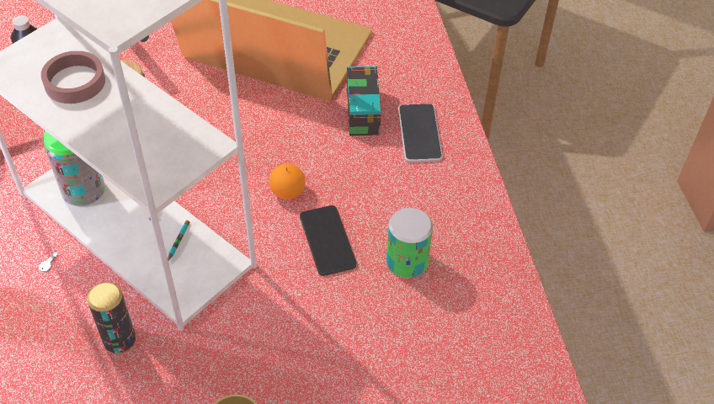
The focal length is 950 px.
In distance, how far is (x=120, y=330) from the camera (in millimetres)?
1483

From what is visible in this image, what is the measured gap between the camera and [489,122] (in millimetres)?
2579

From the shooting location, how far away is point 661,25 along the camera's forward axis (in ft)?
9.80

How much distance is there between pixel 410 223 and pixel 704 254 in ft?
3.87

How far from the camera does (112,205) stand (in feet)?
5.61

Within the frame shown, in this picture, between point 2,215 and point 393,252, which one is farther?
point 2,215

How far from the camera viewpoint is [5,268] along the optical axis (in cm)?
163.3

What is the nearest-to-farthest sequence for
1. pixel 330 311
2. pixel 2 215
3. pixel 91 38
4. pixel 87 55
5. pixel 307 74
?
pixel 91 38
pixel 87 55
pixel 330 311
pixel 2 215
pixel 307 74

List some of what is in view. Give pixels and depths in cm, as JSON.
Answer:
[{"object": "pen", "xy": [178, 239], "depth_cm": 165.3}, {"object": "phone", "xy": [327, 240], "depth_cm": 167.2}]

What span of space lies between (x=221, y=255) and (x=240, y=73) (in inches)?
18.31

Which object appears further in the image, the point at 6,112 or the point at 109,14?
the point at 6,112

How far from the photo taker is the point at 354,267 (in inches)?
64.64

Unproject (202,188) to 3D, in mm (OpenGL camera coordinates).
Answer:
(-287, 26, -1753)

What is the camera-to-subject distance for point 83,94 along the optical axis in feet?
4.74

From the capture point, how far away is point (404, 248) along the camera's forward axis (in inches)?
61.62

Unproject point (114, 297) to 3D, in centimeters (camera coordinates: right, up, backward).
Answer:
(-36.9, -14.6, -144.1)

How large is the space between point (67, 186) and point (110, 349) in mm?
319

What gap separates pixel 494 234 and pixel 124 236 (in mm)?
658
